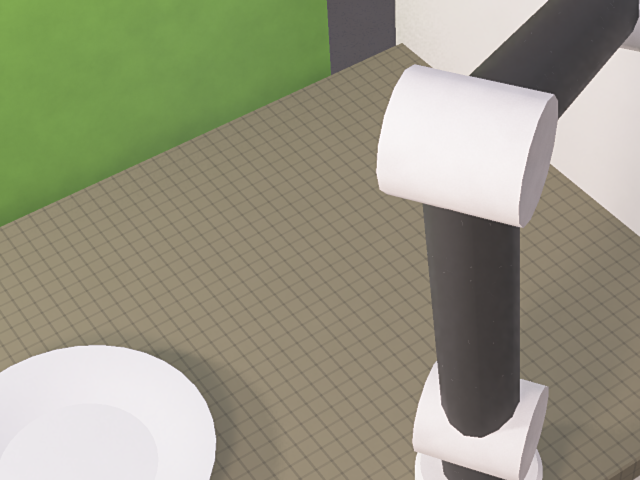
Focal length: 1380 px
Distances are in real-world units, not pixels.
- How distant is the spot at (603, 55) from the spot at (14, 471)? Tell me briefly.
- Around 598mm, point to point.
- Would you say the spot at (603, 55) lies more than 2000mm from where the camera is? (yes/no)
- no
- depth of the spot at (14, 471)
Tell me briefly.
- Estimated at 1162mm.
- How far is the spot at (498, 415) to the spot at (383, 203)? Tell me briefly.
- Just about 412mm.
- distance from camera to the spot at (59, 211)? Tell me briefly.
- Close to 1391mm.
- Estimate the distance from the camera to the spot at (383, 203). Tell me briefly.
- Somewhere near 1375mm.
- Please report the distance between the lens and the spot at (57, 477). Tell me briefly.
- Its depth is about 1155mm.
